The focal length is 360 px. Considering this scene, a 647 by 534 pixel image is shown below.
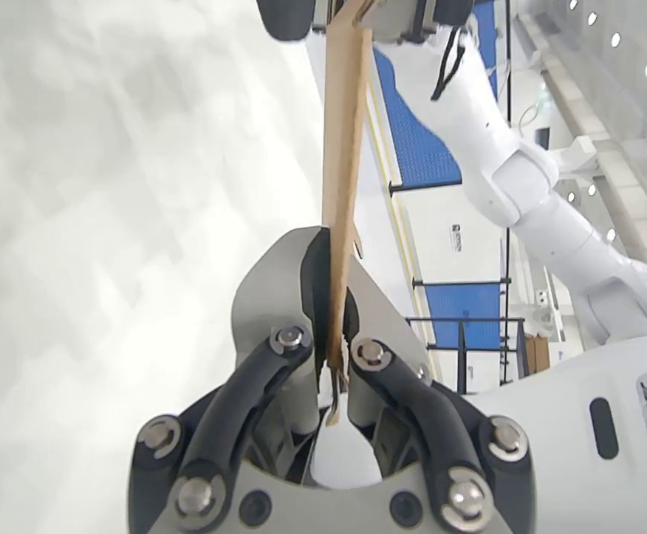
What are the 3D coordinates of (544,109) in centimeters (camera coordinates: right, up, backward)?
(347.4, 247.0, -526.1)

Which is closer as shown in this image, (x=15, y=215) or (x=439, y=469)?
(x=439, y=469)

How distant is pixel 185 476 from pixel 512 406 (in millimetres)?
521

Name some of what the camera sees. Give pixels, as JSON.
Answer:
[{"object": "carton", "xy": [343, 144]}]

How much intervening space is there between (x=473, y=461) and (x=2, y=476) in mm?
265

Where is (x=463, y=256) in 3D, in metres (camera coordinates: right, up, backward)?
(1.501, 0.110, -3.734)

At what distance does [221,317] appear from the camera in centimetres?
39.7

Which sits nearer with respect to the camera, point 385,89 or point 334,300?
point 334,300

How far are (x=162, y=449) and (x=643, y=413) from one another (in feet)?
1.547

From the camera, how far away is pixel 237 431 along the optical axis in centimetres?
7.1

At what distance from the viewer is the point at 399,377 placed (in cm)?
8.3

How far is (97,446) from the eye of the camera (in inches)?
10.02

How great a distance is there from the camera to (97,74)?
0.860 ft

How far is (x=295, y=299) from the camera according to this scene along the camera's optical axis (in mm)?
103

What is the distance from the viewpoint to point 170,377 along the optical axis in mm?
324

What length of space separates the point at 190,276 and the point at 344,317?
279 mm

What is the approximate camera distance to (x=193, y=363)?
1.155 feet

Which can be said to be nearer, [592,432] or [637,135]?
[592,432]
